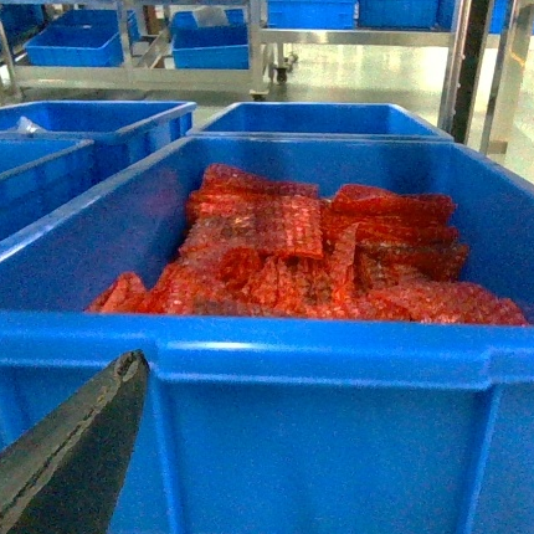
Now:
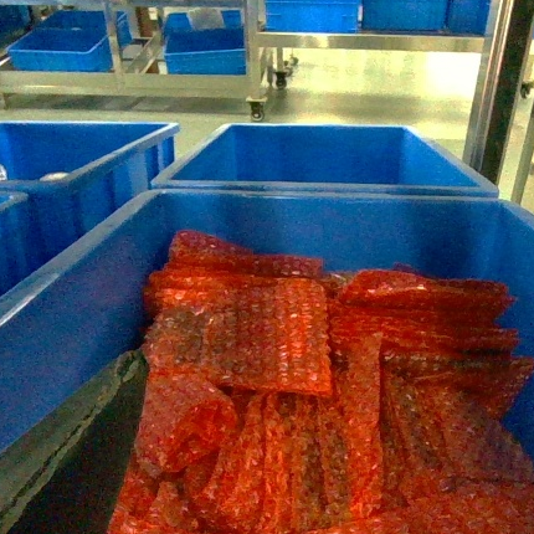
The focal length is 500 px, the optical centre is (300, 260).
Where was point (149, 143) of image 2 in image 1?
[173, 115]
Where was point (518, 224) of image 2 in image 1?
[465, 158]
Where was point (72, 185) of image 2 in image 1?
[123, 137]
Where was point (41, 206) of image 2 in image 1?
[100, 154]
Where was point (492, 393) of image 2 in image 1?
[438, 269]
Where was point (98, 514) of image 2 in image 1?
on the gripper
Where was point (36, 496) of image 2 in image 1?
on the gripper
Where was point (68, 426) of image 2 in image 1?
on the gripper
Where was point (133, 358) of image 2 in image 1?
on the gripper
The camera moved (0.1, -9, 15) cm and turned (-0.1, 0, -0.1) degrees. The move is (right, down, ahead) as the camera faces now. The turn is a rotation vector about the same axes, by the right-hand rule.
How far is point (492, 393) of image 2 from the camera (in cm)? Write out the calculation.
Match in image 1: (438, 269)
Lens distortion: small
With the camera's turn undone = (438, 269) rotated by (0.1, 0, 0.1) degrees = (438, 268)
Parallax in y = 268 − 393 = -125 px
Pixels from centre = 268 − 260 = 8 px
Depth = (focal length × move down − pixels from centre × move ahead) ÷ parallax = (500 × (-9) − 8 × 15) ÷ (-125) = (-4500 − 120) ÷ (-125) = -4620 ÷ (-125) = 37.0 cm
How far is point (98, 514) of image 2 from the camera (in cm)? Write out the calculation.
Match in image 1: it moves with the camera, so can't triangulate
Depth ≈ 8.2 cm
